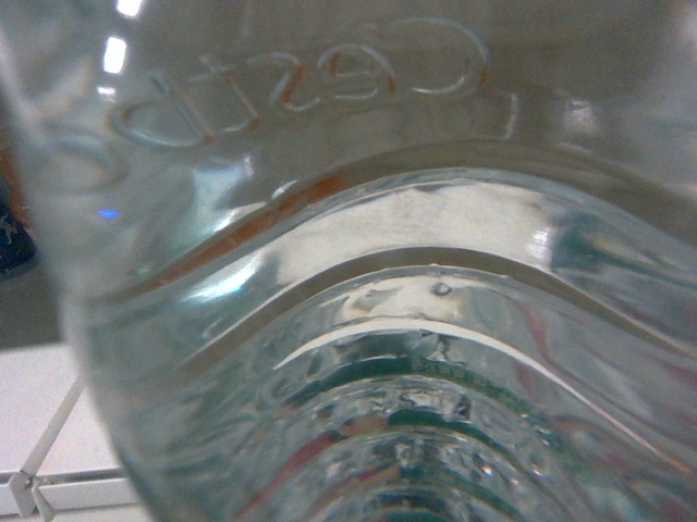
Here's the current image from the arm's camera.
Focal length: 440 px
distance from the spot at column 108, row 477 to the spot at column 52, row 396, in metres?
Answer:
0.109 m
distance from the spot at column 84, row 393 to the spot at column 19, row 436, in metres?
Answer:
0.053 m
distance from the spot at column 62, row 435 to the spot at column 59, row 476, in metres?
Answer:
0.038 m
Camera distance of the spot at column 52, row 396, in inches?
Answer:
14.9 in
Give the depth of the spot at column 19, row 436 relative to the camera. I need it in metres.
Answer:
0.347 m
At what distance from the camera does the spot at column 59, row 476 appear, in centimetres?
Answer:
32.3 cm
